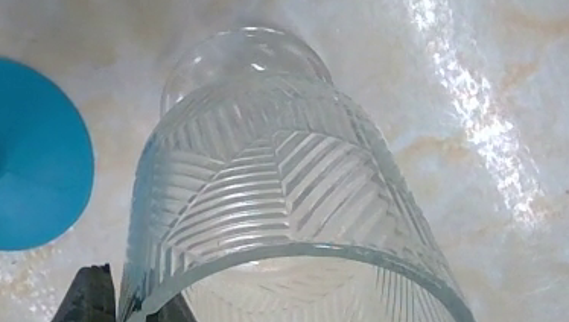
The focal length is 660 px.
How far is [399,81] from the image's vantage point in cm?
22.5

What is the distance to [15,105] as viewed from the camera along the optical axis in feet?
0.725

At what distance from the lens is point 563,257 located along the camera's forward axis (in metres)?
0.246

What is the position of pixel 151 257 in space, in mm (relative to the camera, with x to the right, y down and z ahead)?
(-25, 18, 122)

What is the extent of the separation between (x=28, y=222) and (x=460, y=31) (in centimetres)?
16.3

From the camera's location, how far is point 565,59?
22.5 cm

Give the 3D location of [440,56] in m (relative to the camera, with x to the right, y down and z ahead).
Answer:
(0.047, -0.033, 0.223)

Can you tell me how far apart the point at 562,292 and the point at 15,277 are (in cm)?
20.0

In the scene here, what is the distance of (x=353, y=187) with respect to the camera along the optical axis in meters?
0.136

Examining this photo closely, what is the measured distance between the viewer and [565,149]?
0.234m

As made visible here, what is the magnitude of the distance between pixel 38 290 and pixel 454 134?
0.536 feet

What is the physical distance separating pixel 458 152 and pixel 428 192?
0.016 m

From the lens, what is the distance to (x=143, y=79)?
8.75 inches

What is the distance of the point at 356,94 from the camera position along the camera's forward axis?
22.6 cm

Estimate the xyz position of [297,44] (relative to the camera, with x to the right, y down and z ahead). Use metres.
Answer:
(0.003, -0.037, 0.219)

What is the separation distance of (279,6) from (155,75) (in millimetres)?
46

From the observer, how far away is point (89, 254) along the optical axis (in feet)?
0.795

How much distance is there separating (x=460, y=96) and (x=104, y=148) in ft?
0.394
